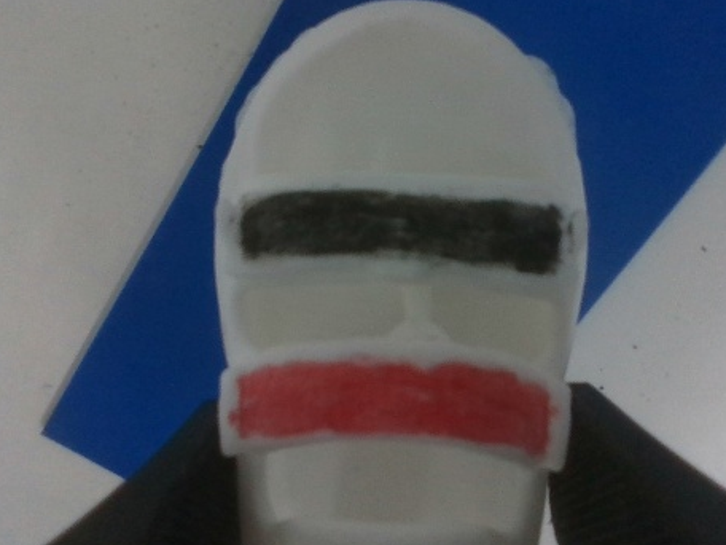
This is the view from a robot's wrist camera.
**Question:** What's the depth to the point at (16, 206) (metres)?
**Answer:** 0.182 metres

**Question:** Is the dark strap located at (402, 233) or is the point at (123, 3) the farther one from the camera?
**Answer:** the point at (123, 3)

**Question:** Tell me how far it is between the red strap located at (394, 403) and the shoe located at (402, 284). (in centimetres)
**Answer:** 1.5 centimetres

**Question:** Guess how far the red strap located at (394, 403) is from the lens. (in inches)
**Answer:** 3.4 inches

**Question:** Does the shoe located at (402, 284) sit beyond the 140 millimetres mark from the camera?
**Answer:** no

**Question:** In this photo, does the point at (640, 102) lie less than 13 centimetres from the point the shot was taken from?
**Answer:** no

